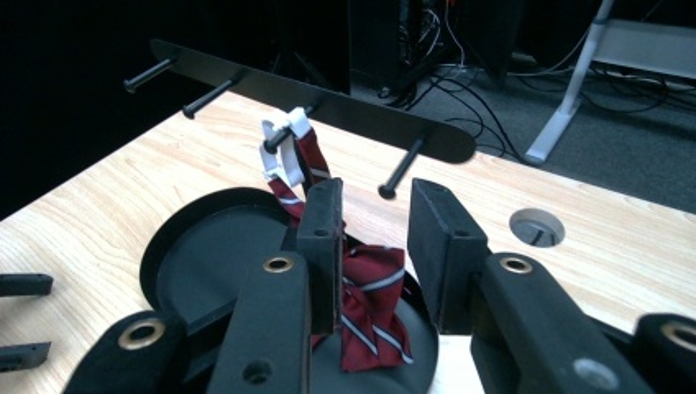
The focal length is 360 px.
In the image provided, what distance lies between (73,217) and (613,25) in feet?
5.307

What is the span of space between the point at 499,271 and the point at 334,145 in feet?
1.387

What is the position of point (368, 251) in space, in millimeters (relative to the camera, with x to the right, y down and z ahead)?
(15, 40, 256)

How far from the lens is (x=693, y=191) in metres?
1.185

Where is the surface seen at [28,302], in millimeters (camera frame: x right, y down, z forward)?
(-320, 107, 356)

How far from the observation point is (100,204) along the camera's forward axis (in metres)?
0.448

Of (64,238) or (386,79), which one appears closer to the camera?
(64,238)

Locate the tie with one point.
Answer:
(370, 316)

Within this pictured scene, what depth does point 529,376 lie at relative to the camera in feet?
0.169

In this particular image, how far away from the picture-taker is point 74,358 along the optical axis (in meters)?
0.309

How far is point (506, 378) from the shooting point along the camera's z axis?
6.4cm

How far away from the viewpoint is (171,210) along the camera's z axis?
0.426 metres

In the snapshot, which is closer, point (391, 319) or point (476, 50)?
point (391, 319)

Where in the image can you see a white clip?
(283, 151)

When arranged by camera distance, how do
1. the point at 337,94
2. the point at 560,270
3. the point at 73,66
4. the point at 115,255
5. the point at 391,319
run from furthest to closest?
the point at 73,66 > the point at 115,255 > the point at 560,270 > the point at 391,319 > the point at 337,94

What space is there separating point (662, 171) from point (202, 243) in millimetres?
1555

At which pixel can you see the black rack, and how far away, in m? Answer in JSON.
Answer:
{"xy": [329, 102], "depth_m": 0.196}

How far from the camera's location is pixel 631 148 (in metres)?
1.354

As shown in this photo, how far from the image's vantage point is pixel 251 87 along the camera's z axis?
22.8 cm

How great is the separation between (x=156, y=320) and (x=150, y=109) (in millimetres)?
1178
